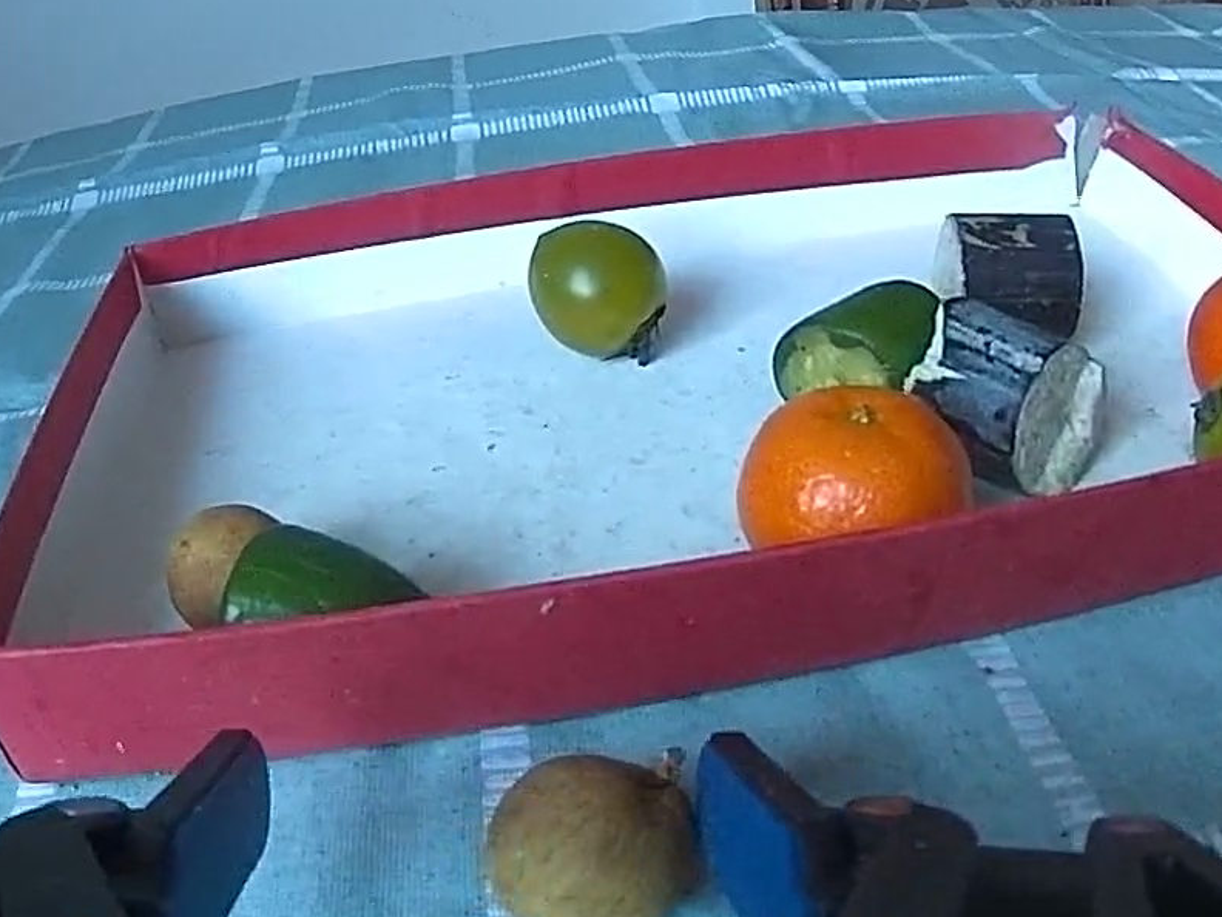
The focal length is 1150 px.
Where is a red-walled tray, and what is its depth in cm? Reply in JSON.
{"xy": [97, 698], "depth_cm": 18.3}
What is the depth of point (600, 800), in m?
0.150
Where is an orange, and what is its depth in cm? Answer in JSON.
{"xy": [835, 462], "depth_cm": 19.2}
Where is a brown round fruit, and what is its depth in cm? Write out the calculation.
Position in the image: (209, 545)
Edge pixels: (177, 612), (242, 505)
Size in the image = sqrt((242 - 177)^2 + (612 - 505)^2) = 125 px
True size ≈ 2.4 cm
Depth = focal length * true size / size in the image = 1150 * 2.4 / 125 = 22.1 cm
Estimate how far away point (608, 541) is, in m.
0.235
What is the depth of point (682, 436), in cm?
26.5
